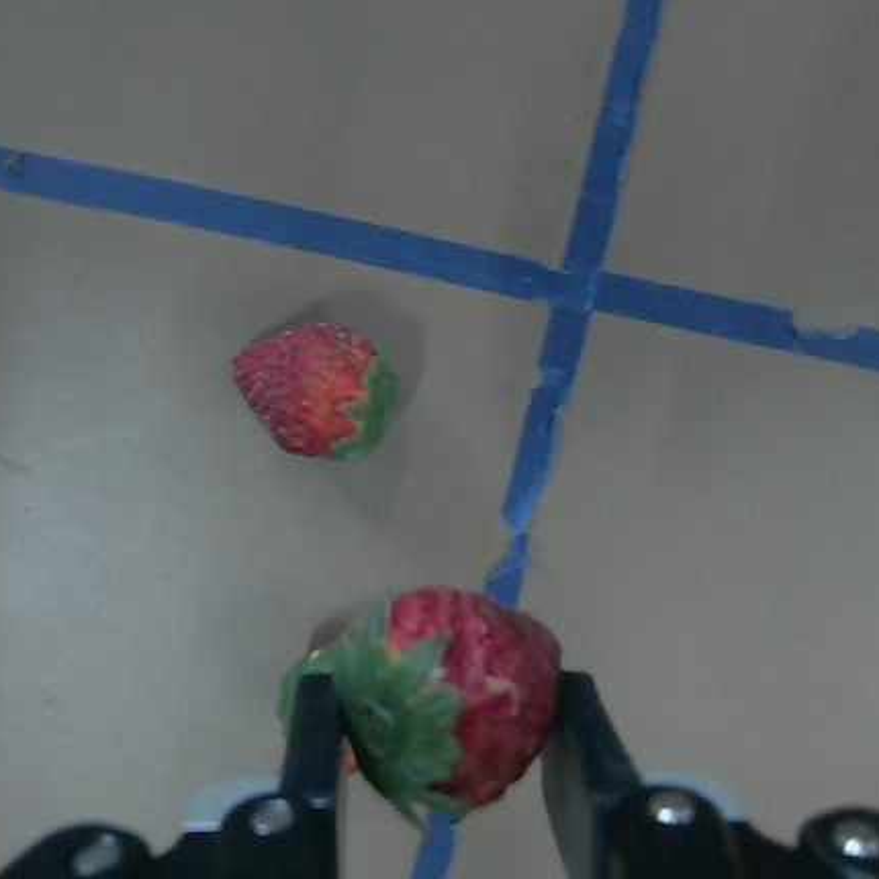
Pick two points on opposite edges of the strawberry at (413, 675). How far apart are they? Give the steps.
Real size ≈ 3.4 cm
Edges: (347, 624), (530, 764)
Size in pixels = √((530 − 347)² + (764 − 624)²) = 230 px
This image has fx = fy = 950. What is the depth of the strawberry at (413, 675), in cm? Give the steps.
Distance from the camera = focal length × real size / size in pixels = 950 × 3.4 / 230 = 14.0 cm
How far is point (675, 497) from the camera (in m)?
0.241
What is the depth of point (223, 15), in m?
0.220
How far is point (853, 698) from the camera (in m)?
0.250
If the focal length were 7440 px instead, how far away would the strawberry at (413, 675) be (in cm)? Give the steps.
Distance from the camera = focal length × real size / size in pixels = 7440 × 3.4 / 230 = 110.0 cm
